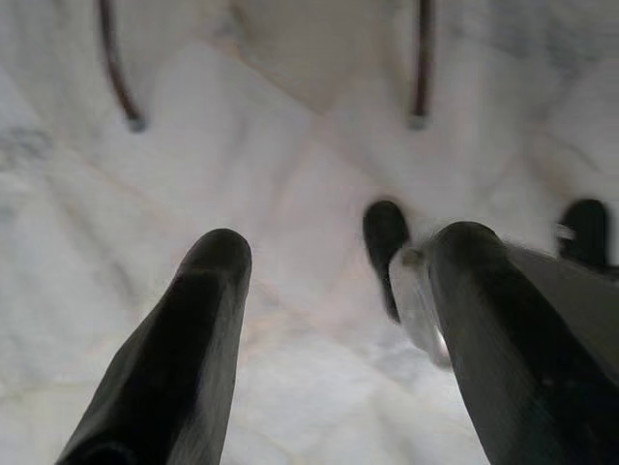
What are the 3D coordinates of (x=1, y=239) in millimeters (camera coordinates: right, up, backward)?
(-585, -18, -737)

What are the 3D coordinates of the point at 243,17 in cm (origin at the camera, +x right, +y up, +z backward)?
(-10.8, 33.1, -61.2)

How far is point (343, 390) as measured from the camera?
25.42 inches

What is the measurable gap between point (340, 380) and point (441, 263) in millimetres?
596

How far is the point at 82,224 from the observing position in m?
0.69

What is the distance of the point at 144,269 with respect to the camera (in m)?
0.68

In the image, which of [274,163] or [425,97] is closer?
[425,97]

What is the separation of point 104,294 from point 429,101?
2.101 feet

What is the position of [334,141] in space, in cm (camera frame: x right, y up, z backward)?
(3.4, 13.6, -60.7)

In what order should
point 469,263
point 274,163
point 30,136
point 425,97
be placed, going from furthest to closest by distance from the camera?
point 30,136 > point 274,163 > point 425,97 > point 469,263

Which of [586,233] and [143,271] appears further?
[143,271]

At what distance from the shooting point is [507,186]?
583mm

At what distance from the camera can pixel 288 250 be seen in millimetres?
635

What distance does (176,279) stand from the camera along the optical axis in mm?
78

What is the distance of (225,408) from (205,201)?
596 mm

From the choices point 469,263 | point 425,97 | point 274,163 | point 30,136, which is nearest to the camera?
point 469,263

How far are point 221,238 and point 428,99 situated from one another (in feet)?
1.83

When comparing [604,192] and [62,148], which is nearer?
[604,192]

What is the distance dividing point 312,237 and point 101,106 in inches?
16.52

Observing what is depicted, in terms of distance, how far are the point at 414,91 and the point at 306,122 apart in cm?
16.8

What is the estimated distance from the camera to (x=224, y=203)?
0.64 meters

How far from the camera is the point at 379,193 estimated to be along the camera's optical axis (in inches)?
23.82

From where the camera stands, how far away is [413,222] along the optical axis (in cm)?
60.2
